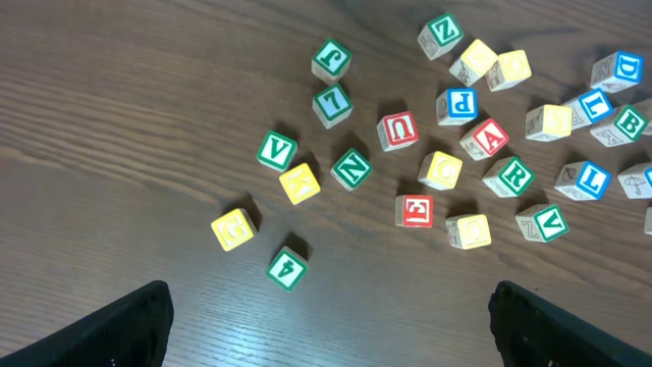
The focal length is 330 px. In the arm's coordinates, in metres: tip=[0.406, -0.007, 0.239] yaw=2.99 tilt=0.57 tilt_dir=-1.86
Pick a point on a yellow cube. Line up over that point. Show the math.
Yellow cube: at (233, 228)
Where the gripper would land: (305, 242)
Offset right in the picture ≈ -0.068 m
Offset up in the picture ≈ 0.015 m
Picture right, in the arm's axes = (cos(yaw), sin(yaw)) = (cos(2.99), sin(2.99)) = (-0.989, 0.151)
Picture up, in the arm's axes = (-sin(yaw), cos(yaw)) = (-0.151, -0.989)
Move = offset right × picture right + offset up × picture up = -0.068 × (-0.989, 0.151) + 0.015 × (-0.151, -0.989) = (0.065, -0.025) m
Goal = tip + move = (0.406, -0.007) + (0.065, -0.025) = (0.471, -0.032) m
Length of the move = √(0.065² + (-0.025)²) = 0.070 m
Already lined up (within 0.02 m)? 0.070 ≥ 0.02, so no
